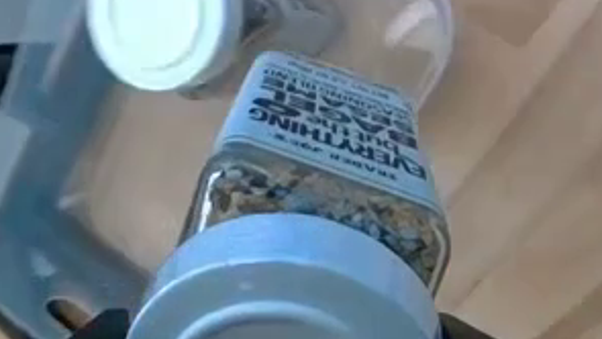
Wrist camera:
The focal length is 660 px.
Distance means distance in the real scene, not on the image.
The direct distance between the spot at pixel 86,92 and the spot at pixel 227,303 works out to 0.247 m.
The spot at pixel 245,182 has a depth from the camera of 0.102 m.
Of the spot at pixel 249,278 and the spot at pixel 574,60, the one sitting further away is the spot at pixel 574,60.
